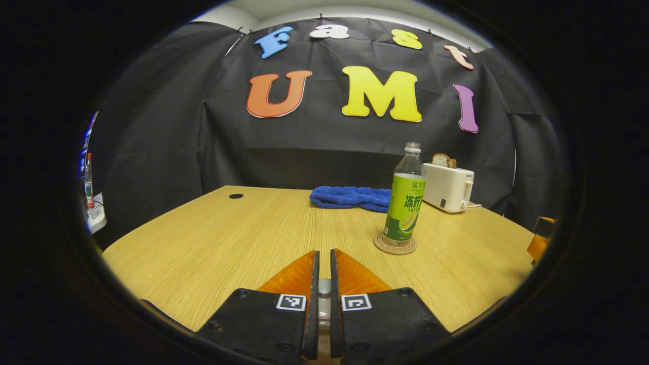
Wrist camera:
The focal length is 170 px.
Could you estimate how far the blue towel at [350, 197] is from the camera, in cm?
Approximately 46.1 centimeters
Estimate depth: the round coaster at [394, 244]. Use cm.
Approximately 25.4 centimeters
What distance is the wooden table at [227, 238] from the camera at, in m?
Approximately 0.252 meters
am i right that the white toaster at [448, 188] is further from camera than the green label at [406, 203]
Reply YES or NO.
YES
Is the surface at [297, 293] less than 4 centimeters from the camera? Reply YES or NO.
NO
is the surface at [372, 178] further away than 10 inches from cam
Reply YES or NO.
YES
